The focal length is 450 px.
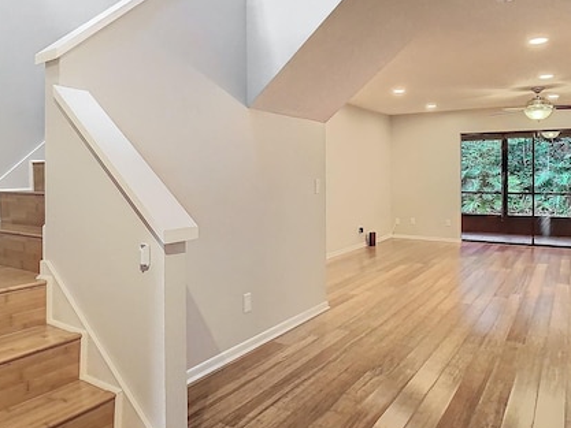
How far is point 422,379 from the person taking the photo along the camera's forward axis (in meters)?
2.93

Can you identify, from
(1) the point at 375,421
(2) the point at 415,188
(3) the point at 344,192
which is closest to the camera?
(1) the point at 375,421

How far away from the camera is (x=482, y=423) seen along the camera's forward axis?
8.05ft

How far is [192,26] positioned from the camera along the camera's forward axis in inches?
104

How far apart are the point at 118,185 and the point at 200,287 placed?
1.21 metres

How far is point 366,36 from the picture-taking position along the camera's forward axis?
10.3ft

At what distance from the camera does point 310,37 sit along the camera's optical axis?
2812 millimetres

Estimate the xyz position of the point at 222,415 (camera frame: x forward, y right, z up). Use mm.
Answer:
(2421, -338, -1048)

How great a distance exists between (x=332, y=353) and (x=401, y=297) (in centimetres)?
177

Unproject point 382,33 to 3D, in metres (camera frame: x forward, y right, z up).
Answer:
(3.20, 0.69, 1.30)

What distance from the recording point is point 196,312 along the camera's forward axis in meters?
2.81

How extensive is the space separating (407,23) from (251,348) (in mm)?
2585

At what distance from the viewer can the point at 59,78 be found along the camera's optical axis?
6.39 feet

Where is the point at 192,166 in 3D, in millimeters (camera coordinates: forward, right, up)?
(2676, -568, 294)

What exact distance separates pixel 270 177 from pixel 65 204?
5.50 ft

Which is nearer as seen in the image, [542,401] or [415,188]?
[542,401]

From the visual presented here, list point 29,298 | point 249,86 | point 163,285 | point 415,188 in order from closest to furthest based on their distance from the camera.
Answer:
point 163,285
point 29,298
point 249,86
point 415,188

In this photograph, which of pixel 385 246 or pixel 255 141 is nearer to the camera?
pixel 255 141

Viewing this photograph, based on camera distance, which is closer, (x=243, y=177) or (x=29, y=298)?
(x=29, y=298)

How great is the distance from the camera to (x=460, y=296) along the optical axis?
4.95 m

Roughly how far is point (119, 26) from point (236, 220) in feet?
4.69

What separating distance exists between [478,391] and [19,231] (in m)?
2.79

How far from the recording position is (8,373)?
1.70 metres
